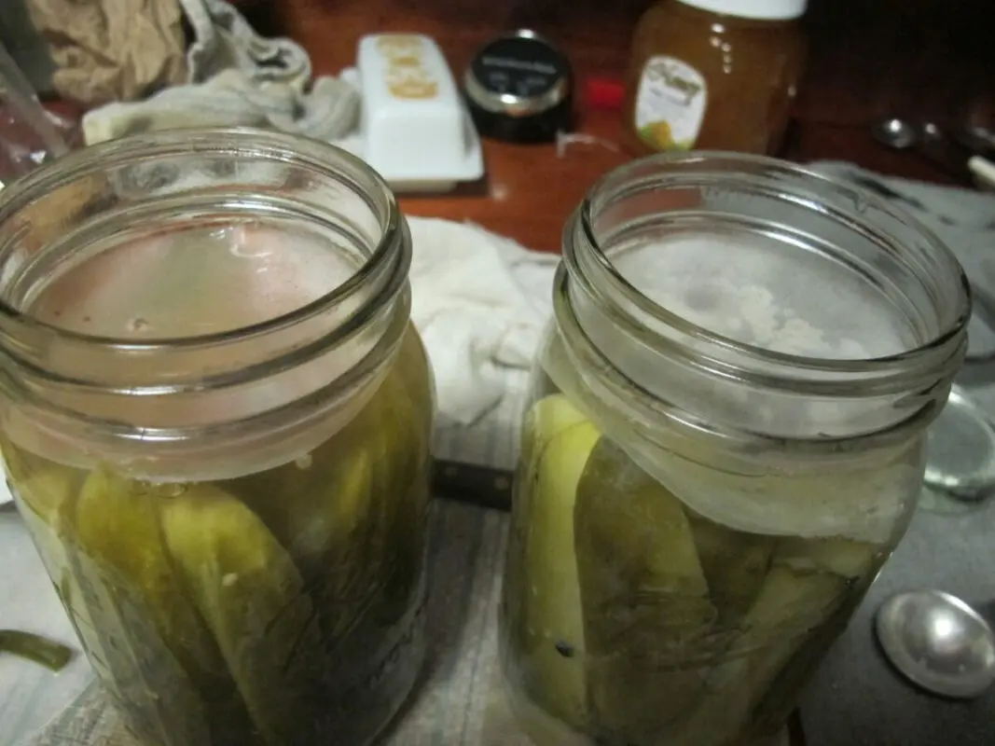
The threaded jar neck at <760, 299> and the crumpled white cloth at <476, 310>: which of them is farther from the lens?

Probably the crumpled white cloth.

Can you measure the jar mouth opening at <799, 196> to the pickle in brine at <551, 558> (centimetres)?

It comes to 9.9 cm.

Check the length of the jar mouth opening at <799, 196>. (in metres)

I make the jar mouth opening at <799, 196> about 0.085 m.

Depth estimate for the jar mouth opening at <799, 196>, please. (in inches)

About 12.1 in from the camera.

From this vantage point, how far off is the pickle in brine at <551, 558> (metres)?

Around 0.289 m.

